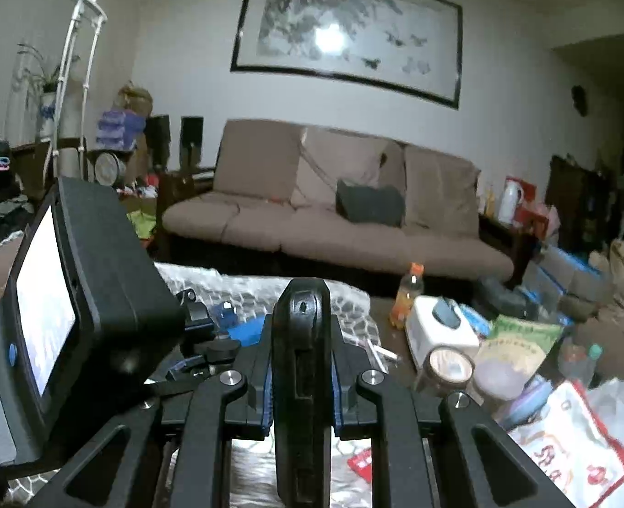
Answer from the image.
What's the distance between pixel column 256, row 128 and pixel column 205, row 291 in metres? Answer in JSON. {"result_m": 1.36}
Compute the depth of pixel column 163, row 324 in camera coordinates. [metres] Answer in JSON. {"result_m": 0.06}
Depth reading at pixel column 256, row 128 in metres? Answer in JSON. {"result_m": 1.67}
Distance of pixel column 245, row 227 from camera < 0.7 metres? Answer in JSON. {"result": false}
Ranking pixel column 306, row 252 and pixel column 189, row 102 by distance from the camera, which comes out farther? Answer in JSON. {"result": "pixel column 189, row 102"}
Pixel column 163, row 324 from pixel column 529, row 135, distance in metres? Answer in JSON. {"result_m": 2.70}
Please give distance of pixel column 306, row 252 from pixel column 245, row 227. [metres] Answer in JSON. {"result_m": 0.29}
